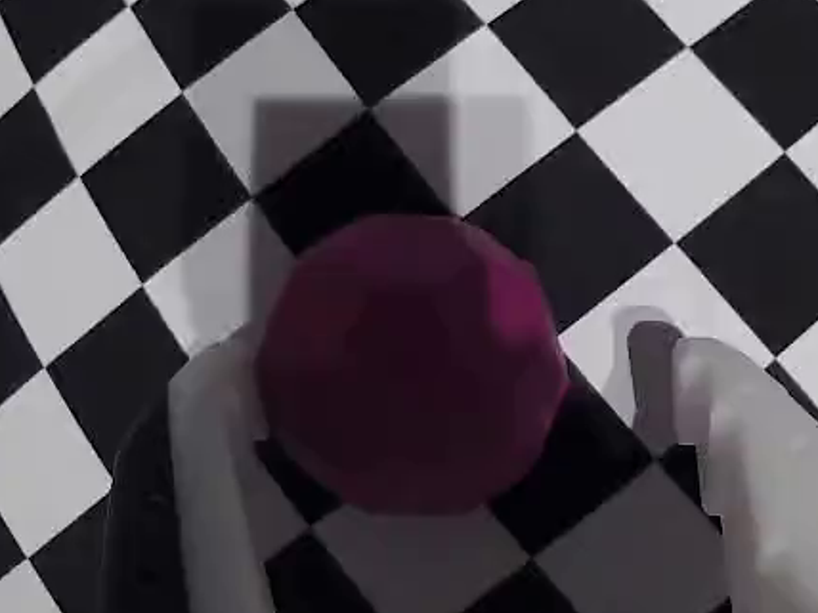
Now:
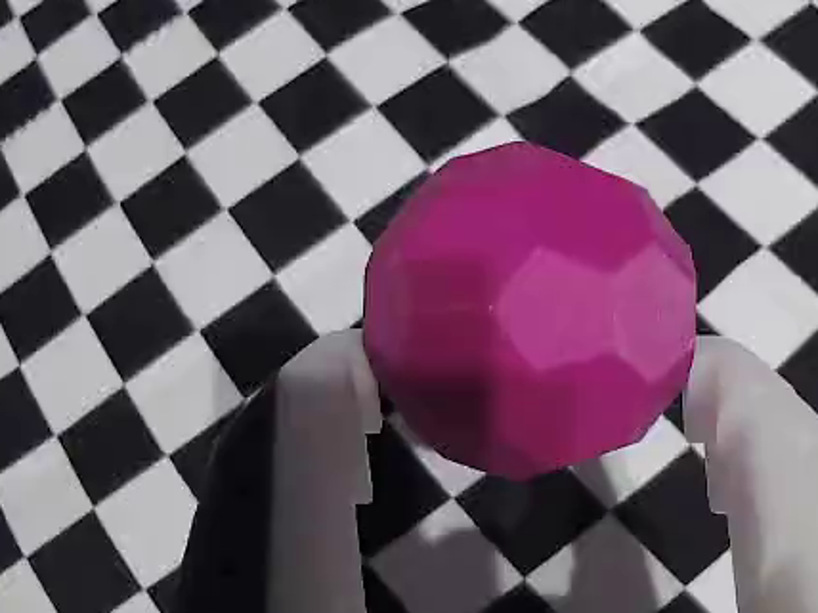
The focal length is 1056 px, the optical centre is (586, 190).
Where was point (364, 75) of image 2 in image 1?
out of view
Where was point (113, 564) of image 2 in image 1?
[10, 332]
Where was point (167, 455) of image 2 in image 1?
[80, 175]
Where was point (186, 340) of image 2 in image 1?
[113, 20]
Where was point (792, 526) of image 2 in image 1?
on the gripper
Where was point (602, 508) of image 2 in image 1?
[665, 239]
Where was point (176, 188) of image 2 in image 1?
out of view
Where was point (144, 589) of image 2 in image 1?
[45, 365]
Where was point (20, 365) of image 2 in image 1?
out of view
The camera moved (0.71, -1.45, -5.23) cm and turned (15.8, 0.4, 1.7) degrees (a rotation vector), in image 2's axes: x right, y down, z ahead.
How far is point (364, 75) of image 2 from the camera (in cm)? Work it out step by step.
In image 1: out of view, so can't triangulate
Depth by eye ≈ 23.9 cm
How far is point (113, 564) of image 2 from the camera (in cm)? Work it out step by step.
In image 1: (10, 332)
Lens distortion: too large to triangulate
Depth by eye ≈ 17.3 cm
